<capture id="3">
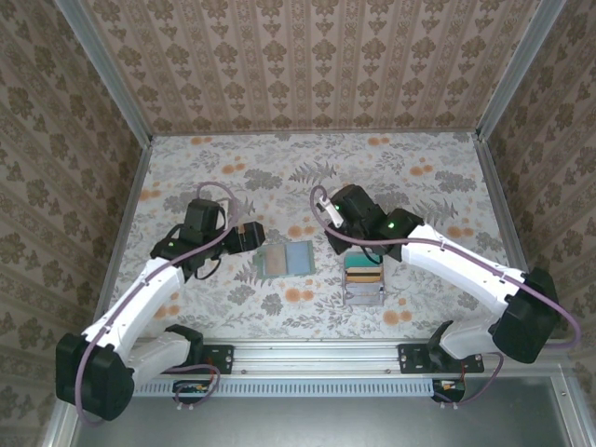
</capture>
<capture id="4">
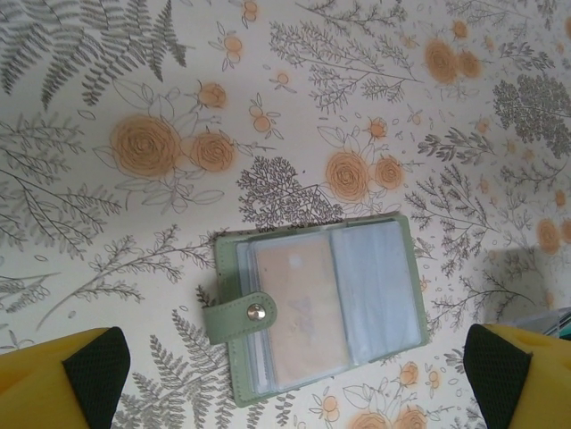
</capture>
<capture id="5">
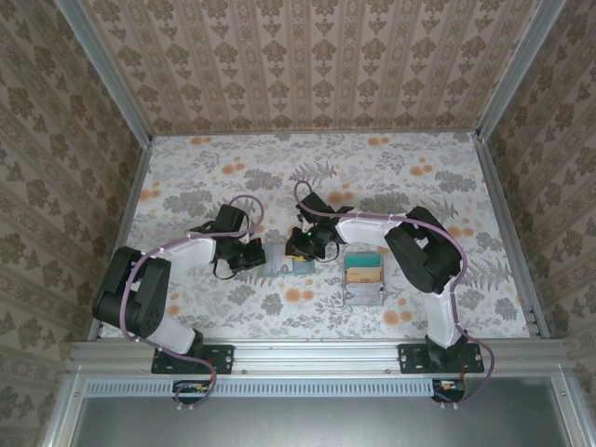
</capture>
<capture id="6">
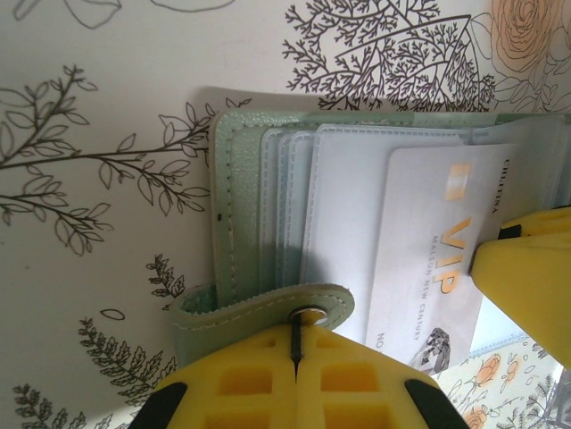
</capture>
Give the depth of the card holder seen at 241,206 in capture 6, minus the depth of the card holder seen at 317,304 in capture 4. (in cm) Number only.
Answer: -15.7
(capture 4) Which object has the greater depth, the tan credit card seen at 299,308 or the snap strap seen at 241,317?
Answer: tan credit card
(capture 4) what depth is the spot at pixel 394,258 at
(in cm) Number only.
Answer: 26.9
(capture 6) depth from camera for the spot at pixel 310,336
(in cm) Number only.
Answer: 8.3
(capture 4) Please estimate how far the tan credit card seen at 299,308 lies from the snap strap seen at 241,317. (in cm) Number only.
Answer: 4.9
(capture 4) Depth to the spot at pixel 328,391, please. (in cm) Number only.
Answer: 24.0
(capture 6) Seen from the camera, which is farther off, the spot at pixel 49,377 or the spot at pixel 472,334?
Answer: spot at pixel 472,334
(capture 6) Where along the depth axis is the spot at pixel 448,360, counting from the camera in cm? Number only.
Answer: 13.5
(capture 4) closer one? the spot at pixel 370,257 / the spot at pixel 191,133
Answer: spot at pixel 191,133
